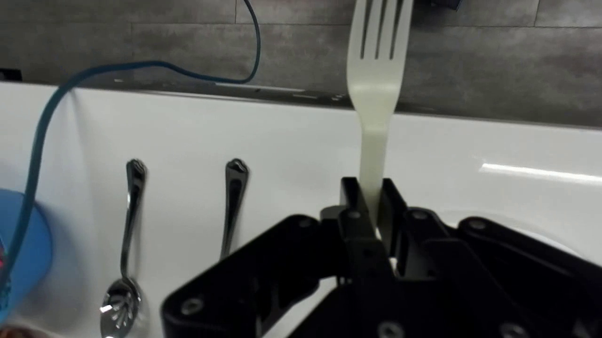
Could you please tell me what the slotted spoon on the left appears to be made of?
Shiny metal

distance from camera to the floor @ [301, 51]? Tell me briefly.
It's 118.2 cm away.

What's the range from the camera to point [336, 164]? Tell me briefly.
The depth is 29.9 cm.

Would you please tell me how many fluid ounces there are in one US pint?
16 US fluid ounces

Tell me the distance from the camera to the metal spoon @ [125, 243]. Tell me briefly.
Approximately 38.1 cm.

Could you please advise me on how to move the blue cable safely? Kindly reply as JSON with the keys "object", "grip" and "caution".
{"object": "blue cable", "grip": "hold it gently and lift it slowly", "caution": "avoid tugging, kinking or snagging it on nearby items"}

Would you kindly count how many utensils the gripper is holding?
The gripper is holding one utensil.

